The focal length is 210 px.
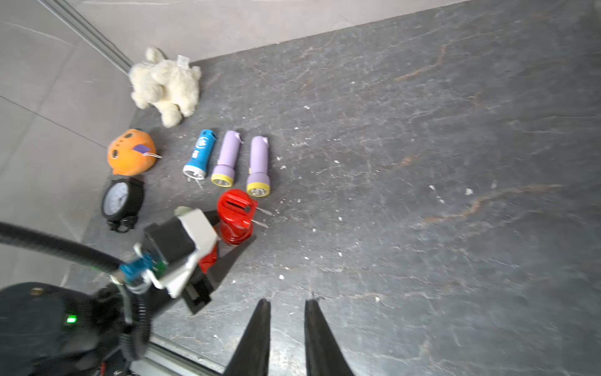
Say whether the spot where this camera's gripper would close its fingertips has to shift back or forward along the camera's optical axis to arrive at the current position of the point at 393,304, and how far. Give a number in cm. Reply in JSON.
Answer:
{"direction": "forward", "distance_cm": 21.3}

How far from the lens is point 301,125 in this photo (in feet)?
1.526

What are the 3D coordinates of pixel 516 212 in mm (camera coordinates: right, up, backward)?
(316, -32, -292)

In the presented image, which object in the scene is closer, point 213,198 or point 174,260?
point 174,260

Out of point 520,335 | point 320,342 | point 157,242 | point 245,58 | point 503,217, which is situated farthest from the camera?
point 245,58

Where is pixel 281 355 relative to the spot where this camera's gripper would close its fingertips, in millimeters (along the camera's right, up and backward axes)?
(-14, -199, -242)

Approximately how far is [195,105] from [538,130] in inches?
28.43

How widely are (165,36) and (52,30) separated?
0.299 m

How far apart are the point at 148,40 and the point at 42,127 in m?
0.377

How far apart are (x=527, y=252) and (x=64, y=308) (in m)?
0.504

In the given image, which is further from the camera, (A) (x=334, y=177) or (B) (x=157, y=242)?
(A) (x=334, y=177)

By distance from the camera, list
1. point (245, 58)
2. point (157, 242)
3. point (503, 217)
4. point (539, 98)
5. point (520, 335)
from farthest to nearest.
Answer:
point (245, 58), point (539, 98), point (503, 217), point (520, 335), point (157, 242)

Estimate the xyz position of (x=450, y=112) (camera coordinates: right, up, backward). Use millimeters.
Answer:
(280, 122, -364)

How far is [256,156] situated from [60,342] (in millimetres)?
344

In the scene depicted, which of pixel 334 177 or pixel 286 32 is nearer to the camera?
pixel 334 177

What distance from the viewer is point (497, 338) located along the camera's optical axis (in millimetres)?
261

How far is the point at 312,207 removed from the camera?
0.397m

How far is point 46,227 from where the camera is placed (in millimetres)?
598

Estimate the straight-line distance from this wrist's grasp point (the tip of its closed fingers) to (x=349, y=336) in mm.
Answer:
283

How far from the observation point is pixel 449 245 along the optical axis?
0.307m

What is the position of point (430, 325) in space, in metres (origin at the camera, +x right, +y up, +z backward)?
(0.192, -0.174, -0.287)

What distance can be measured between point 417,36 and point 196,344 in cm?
71.6

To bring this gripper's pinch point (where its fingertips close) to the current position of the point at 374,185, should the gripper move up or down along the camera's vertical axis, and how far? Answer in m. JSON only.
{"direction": "up", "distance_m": 0.056}

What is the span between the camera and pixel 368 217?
0.357 metres

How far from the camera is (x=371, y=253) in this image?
0.339 meters

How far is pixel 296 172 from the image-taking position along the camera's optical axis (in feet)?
1.420

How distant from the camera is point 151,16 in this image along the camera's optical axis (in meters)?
0.586
